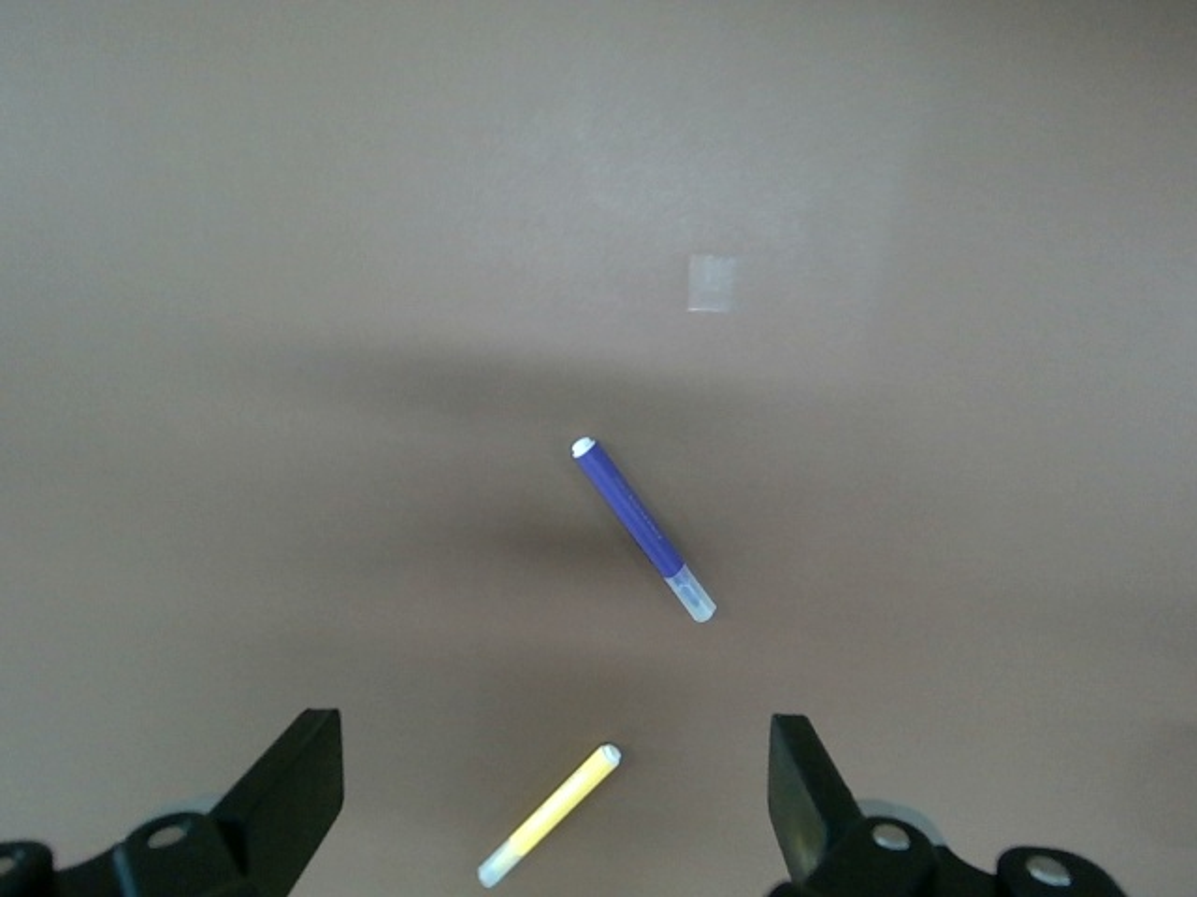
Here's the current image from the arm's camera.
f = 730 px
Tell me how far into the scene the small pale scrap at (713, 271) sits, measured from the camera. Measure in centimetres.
40

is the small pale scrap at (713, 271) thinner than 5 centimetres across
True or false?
True

